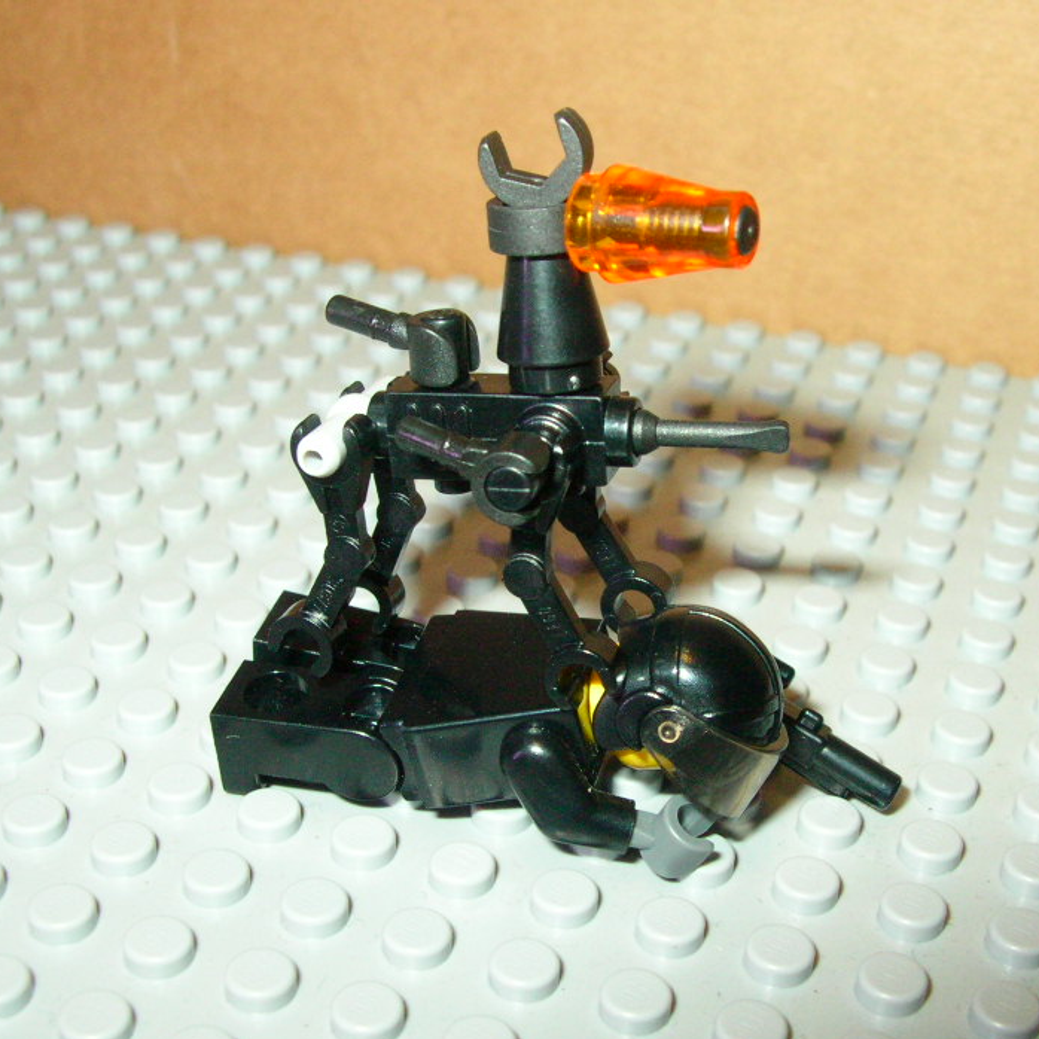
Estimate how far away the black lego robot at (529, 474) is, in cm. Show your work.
Edges: (558, 111), (558, 846)
Real span ≈ 5.3 cm
Apparent span = 846 − 111 = 735 px
Focal length ≈ 1630 px
Depth = focal length × real span ÷ apparent span = 1630 × 5.3 ÷ 735 = 11.8 cm
